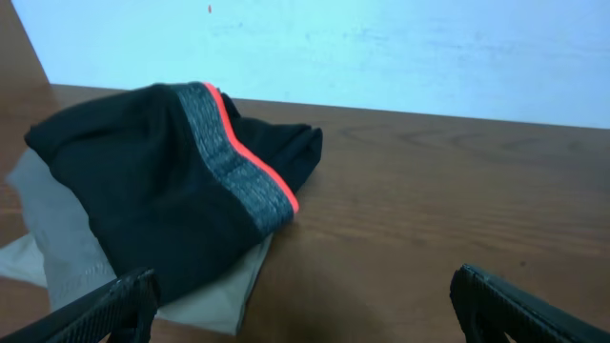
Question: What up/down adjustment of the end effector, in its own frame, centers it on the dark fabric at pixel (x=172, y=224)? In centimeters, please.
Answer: down by 6.6

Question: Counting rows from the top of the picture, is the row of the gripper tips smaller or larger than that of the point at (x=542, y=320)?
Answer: Smaller

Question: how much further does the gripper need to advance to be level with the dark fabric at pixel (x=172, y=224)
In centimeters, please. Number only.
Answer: 12.1

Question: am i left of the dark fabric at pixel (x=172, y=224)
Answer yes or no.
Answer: No

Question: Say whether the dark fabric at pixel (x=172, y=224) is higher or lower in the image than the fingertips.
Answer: Higher

